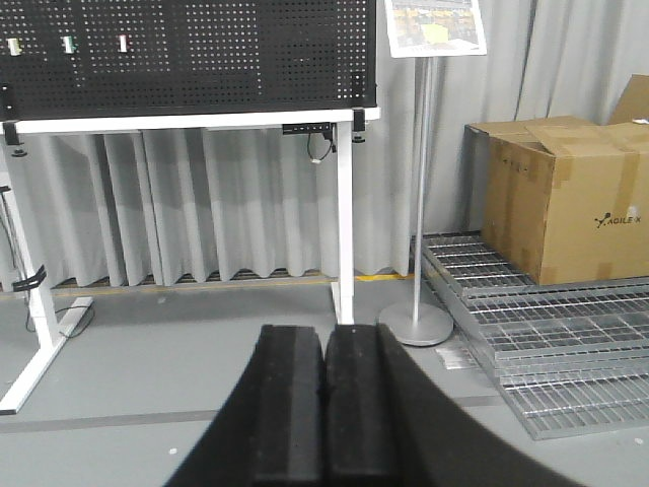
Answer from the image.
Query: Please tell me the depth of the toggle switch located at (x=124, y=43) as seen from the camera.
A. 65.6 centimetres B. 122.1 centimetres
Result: B.
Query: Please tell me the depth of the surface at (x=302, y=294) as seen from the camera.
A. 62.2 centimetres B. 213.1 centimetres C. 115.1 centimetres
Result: B.
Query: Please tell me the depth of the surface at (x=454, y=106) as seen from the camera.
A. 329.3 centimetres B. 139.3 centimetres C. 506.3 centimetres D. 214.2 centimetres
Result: D.
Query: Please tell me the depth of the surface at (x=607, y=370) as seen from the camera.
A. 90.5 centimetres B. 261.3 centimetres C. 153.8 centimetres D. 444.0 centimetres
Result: C.
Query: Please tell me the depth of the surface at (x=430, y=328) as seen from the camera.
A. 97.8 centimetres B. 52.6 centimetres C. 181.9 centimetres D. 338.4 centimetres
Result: C.
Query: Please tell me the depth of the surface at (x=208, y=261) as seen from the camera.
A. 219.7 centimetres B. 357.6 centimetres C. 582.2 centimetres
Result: A.
